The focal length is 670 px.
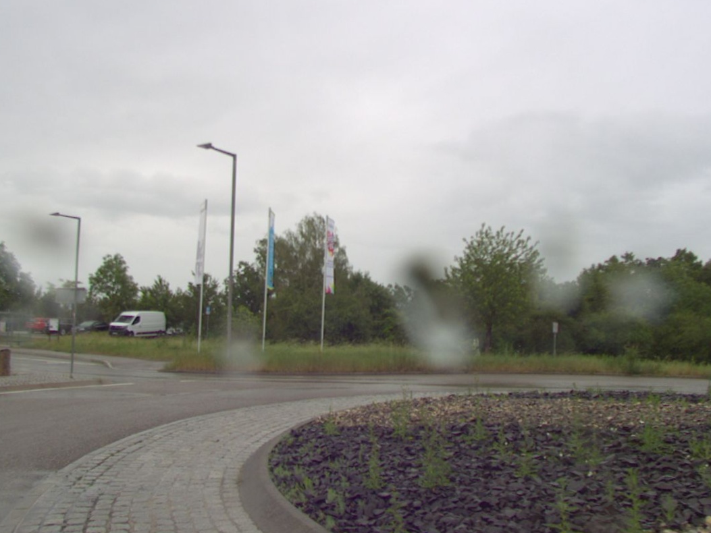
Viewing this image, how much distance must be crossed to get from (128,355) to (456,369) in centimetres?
1816

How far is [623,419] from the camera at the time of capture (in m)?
8.82

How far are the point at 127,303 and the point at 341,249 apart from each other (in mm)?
22099

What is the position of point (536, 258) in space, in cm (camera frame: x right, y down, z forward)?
(903, -39, 3464)

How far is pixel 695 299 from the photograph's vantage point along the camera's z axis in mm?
65600

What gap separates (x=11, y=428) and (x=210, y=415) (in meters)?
3.18

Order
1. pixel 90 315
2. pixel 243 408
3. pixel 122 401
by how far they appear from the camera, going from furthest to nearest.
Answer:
pixel 90 315
pixel 122 401
pixel 243 408

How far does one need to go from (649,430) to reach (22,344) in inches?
2018

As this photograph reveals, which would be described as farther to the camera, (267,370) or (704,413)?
(267,370)

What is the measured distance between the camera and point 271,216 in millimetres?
36059

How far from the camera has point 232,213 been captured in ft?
86.0

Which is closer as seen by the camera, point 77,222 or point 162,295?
point 77,222

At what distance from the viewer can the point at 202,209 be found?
110ft

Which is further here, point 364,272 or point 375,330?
point 364,272

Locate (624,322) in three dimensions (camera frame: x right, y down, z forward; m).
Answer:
(21.70, 4.49, 56.15)

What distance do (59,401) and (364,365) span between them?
1261 cm

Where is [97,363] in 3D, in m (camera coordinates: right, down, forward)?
(-12.53, 4.56, 31.66)

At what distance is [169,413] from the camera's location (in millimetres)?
11702

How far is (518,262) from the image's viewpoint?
35211 mm

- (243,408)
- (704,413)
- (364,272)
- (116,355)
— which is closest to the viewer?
(704,413)

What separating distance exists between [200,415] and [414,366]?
14304 millimetres

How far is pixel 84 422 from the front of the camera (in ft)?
35.1

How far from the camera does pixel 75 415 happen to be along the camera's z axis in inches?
456
